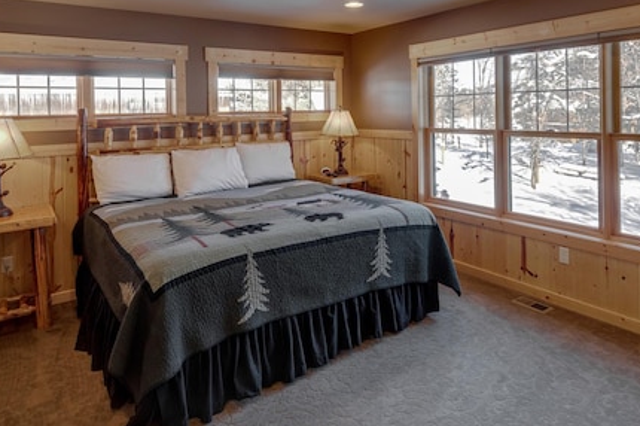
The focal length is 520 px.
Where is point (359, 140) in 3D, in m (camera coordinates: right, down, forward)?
(0.43, -0.78, 5.51)

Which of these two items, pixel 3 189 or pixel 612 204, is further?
pixel 3 189

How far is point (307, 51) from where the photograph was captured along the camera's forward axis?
518 cm

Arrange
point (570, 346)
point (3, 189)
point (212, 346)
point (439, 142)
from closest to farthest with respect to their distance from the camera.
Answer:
point (212, 346), point (570, 346), point (3, 189), point (439, 142)

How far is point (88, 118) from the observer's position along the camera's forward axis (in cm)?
417

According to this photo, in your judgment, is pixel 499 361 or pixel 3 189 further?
pixel 3 189

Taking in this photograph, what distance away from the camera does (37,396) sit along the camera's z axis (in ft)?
9.19

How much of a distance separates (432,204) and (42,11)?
11.3 ft

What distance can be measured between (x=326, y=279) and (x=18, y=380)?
5.67 ft

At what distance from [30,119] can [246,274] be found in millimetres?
2431

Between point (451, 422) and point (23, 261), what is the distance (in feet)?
10.8

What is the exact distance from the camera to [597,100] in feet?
10.8

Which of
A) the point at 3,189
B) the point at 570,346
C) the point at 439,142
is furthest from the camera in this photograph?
the point at 439,142

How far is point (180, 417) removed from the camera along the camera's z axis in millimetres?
2414

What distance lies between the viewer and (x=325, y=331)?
118 inches

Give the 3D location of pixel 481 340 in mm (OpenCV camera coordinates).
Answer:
(994, 777, 3155)

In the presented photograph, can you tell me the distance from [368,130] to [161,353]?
140 inches

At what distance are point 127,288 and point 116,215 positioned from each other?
0.93 meters

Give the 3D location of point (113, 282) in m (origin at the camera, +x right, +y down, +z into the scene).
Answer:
(-1.08, 0.36, 2.88)

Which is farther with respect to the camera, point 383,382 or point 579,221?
point 579,221

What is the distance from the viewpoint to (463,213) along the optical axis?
171 inches

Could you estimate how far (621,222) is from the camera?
3.28m

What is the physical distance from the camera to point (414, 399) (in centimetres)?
257
